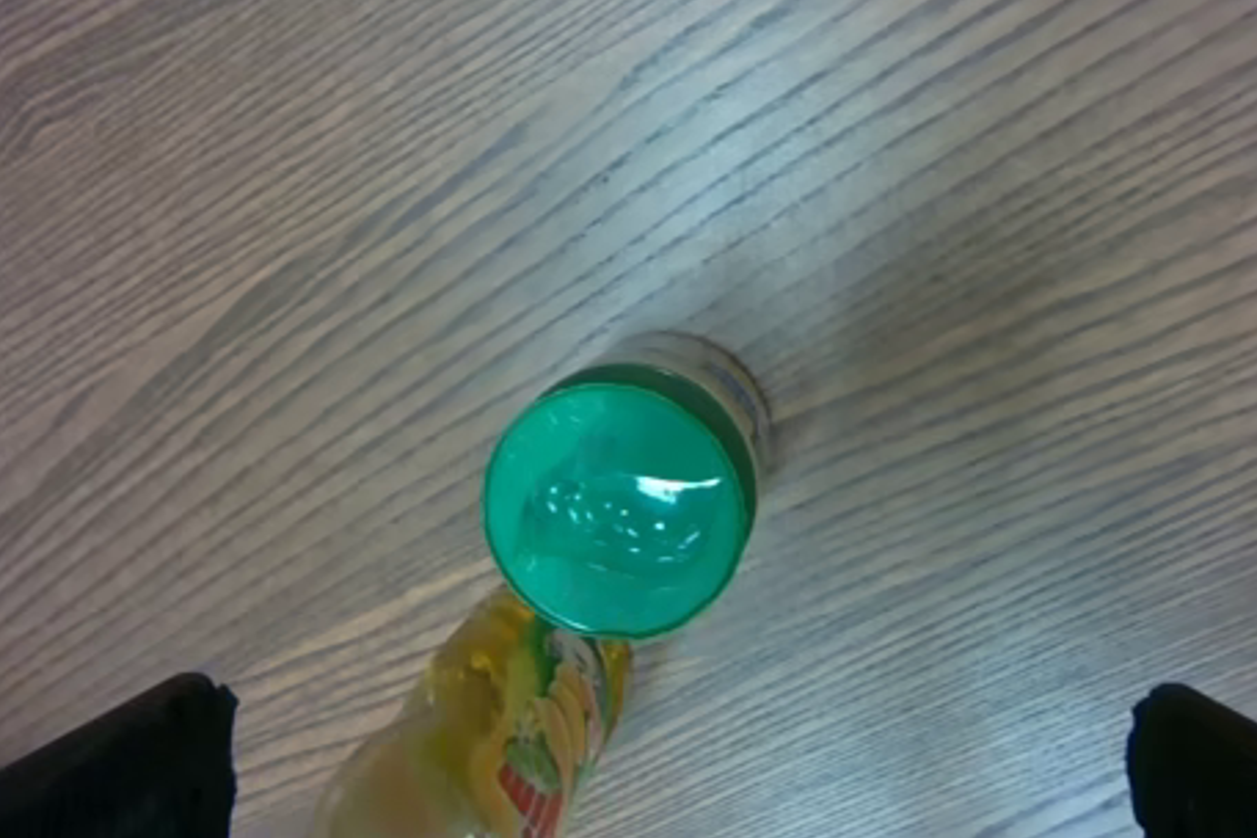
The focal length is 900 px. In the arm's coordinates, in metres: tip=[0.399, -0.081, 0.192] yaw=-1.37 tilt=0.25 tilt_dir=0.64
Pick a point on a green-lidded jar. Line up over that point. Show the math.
Green-lidded jar: pixel (629, 461)
Where the gripper would land: (772, 382)
Gap right in the image: about -0.030 m
Gap up in the image: about -0.004 m
Image right, in the arm's axes = (cos(yaw), sin(yaw)) = (cos(-1.37), sin(-1.37)) = (0.199, -0.980)
Image up, in the arm's axes = (-sin(yaw), cos(yaw)) = (0.980, 0.199)
Move = gap right * image right + gap up * image up = -0.030 * (0.199, -0.980) + (-0.004) * (0.980, 0.199) = (-0.010, 0.029) m
Goal = tip + move = (0.399, -0.081) + (-0.010, 0.029) = (0.389, -0.052) m
Length of the move = sqrt((-0.010)^2 + 0.029^2) = 0.031 m
Lined up before moving (within 0.02 m)? 0.031 >= 0.02, so no
